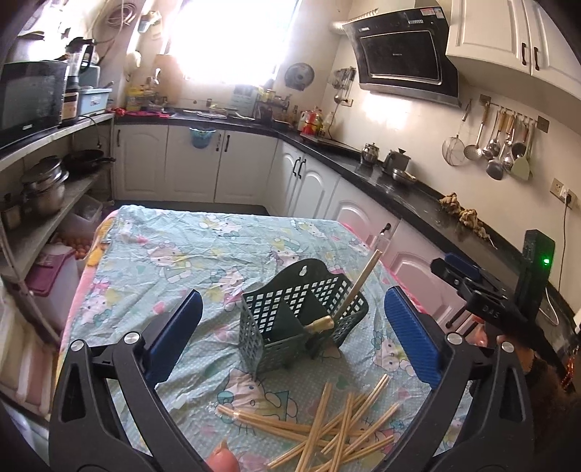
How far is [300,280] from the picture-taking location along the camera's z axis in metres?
0.309

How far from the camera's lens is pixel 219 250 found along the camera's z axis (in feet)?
1.661

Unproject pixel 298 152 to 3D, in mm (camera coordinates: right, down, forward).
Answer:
(51, -502, 1359)

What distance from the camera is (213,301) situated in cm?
37.8

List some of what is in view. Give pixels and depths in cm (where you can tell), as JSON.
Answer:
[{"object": "cloth-covered table", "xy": [174, 261], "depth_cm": 43.2}, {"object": "wooden-handled utensil", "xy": [319, 323], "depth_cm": 20.3}, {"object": "dark green slotted utensil basket", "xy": [301, 319]}, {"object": "black counter", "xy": [399, 188]}]

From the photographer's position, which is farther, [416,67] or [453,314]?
[416,67]

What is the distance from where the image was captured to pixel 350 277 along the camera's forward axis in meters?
0.555

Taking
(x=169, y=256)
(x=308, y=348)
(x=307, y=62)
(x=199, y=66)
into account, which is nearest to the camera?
(x=308, y=348)

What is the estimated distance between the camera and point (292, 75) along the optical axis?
1793 mm

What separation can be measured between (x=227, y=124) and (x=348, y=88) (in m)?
1.142

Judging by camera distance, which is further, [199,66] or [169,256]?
[199,66]

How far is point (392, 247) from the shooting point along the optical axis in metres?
0.727

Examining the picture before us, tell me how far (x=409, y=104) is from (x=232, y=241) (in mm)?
1406

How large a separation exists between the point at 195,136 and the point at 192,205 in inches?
21.77

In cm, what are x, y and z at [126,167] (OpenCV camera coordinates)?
(-117.2, -46.0, 124.8)

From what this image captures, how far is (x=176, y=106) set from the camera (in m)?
1.594

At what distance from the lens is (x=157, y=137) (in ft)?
4.076

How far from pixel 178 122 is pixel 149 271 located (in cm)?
128.6
